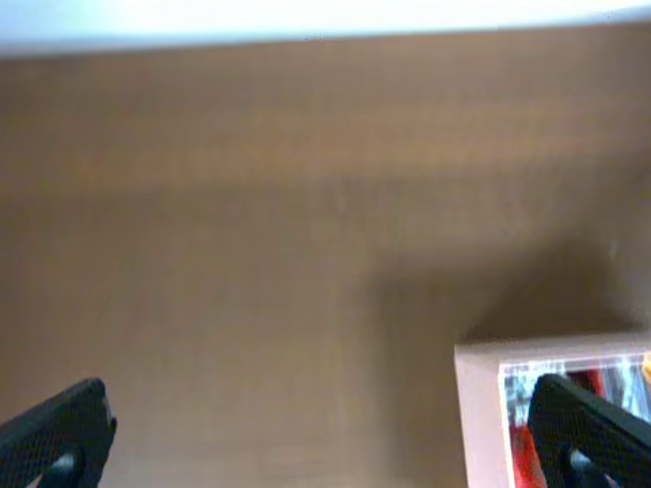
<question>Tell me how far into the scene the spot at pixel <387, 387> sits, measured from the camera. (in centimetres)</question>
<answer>Roughly 38.9 centimetres</answer>
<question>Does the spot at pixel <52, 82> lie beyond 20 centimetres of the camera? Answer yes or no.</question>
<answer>Yes</answer>
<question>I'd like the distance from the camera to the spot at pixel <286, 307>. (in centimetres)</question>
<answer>Roughly 39.9 centimetres</answer>
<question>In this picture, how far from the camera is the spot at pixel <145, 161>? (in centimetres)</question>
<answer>Roughly 41.9 centimetres</answer>
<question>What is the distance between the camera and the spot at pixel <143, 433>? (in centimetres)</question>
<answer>Roughly 38.4 centimetres</answer>
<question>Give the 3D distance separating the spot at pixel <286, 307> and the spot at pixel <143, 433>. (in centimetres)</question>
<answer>Roughly 16.7 centimetres</answer>
